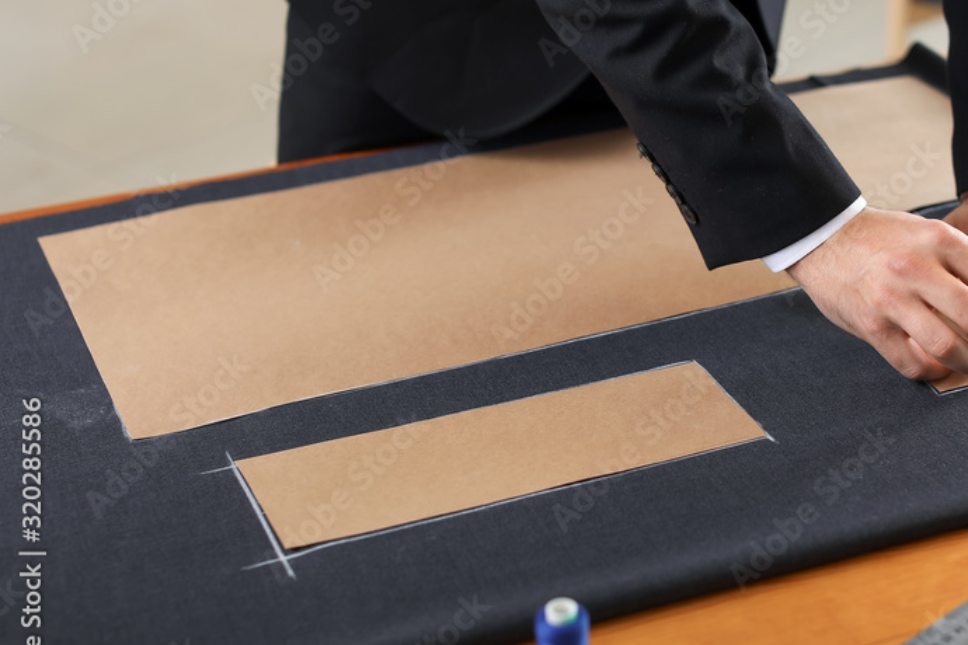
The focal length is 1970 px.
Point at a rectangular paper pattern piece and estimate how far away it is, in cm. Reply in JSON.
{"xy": [432, 267], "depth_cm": 146.0}
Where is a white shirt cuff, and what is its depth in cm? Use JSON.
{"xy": [812, 239], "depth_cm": 133.8}
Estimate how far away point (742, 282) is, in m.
1.446
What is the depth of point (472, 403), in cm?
130.1
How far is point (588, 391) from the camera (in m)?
1.310
